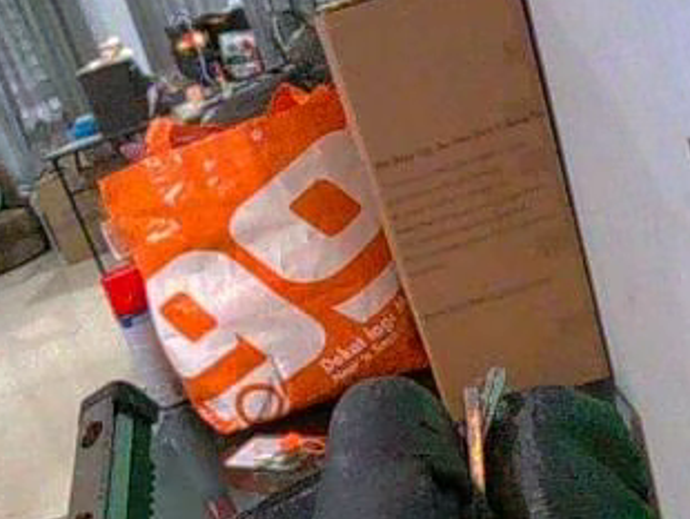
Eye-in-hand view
depth order the surface at <179, 319> vs the surface at <481, 310> - farther: the surface at <179, 319>
farther item, the surface at <586, 230> vs the surface at <268, 165>: the surface at <268, 165>
the surface at <214, 337> distance to camera: 958 millimetres
measured depth of the surface at <586, 250>: 790 millimetres
the surface at <424, 141> observed depth: 790 millimetres
